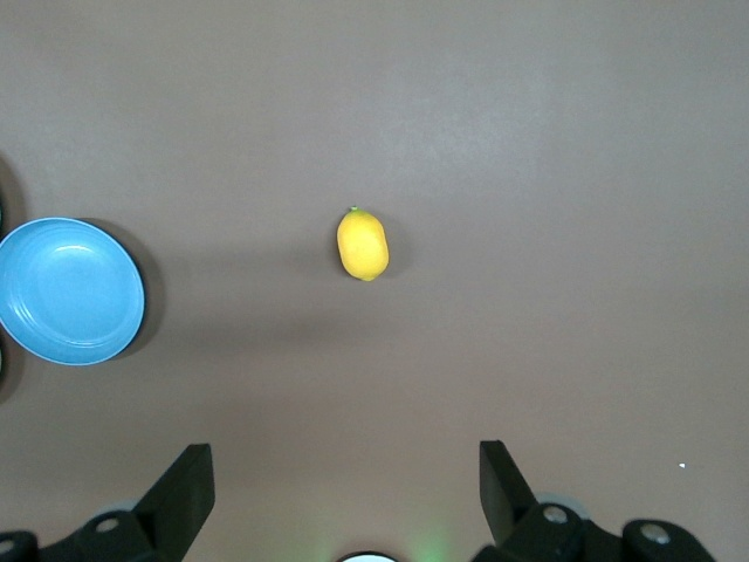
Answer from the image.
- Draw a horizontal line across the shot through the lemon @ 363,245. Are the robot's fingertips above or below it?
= below
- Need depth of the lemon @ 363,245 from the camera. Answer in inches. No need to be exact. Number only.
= 21
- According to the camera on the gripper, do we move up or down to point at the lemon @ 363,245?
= up
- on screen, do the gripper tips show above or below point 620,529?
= above
